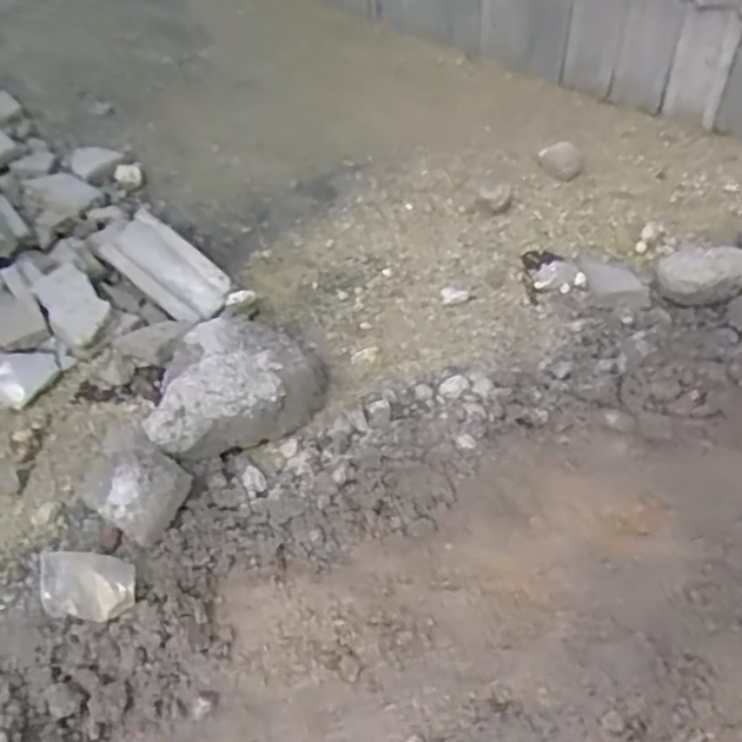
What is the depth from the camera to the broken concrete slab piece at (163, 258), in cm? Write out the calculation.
Edge pixels: (117, 222), (221, 310)
True span across the view: about 19.9 cm
Span in the image = sqrt((221 - 117)^2 + (310 - 222)^2) = 136 px
Focal length: about 720 px
Depth = focal length * true span / span in the image = 720 * 19.9 / 136 = 105.4 cm
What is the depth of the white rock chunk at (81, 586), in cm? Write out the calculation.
Edge pixels: (39, 586), (135, 586)
True span across the view: about 9.7 cm
Span in the image = 135 - 39 = 96 px
Depth = focal length * true span / span in the image = 720 * 9.7 / 96 = 72.7 cm
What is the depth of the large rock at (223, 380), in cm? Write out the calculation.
Edge pixels: (160, 388), (327, 388)
True span across the view: about 20.6 cm
Span in the image = 327 - 160 = 167 px
Depth = focal length * true span / span in the image = 720 * 20.6 / 167 = 88.8 cm
